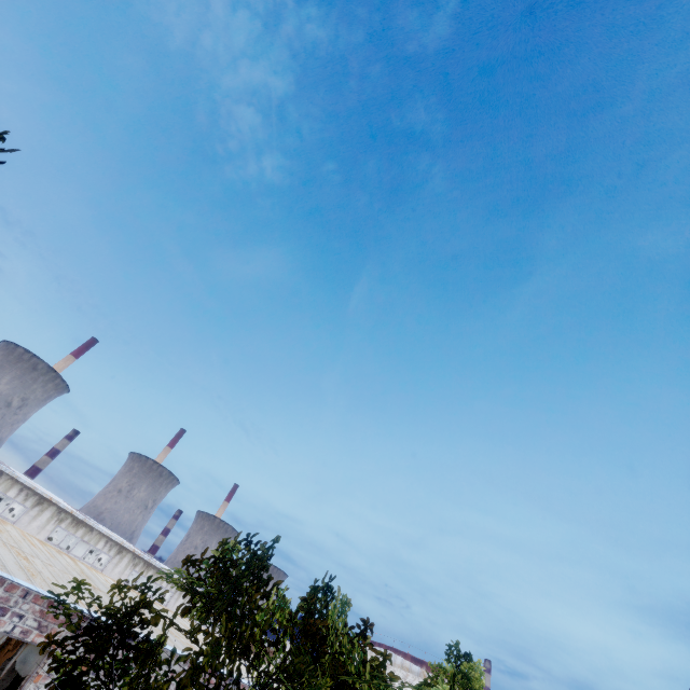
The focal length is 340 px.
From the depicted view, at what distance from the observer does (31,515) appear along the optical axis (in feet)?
79.8

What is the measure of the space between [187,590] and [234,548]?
58.0 inches

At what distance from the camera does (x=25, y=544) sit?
1004 cm

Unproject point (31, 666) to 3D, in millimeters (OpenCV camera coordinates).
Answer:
(-14865, 15275, 16375)

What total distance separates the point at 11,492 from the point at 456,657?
29936 mm

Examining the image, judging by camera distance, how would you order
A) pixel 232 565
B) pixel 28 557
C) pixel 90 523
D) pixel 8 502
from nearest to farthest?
1. pixel 232 565
2. pixel 28 557
3. pixel 90 523
4. pixel 8 502

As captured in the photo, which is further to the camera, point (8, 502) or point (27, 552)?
point (8, 502)

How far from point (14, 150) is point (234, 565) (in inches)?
305

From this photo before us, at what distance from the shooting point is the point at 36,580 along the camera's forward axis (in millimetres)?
7738

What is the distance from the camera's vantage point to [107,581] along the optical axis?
12.7m

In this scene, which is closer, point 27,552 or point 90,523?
point 27,552

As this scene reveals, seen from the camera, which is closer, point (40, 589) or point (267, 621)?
point (267, 621)

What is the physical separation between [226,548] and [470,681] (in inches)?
694

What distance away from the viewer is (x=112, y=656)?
193 inches

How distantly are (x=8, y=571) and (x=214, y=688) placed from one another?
5.30m

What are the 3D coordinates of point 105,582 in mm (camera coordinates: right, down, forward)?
(-8507, 8430, 12234)

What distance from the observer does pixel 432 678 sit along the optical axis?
1759 cm

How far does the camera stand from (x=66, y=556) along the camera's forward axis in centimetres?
1212

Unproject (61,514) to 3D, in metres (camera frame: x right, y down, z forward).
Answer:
(-21.16, 12.70, 25.80)

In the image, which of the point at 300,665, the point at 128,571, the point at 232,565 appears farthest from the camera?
the point at 128,571

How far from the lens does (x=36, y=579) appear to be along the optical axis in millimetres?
7805

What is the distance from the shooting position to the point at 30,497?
24.3 m

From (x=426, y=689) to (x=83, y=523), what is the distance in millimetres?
32183
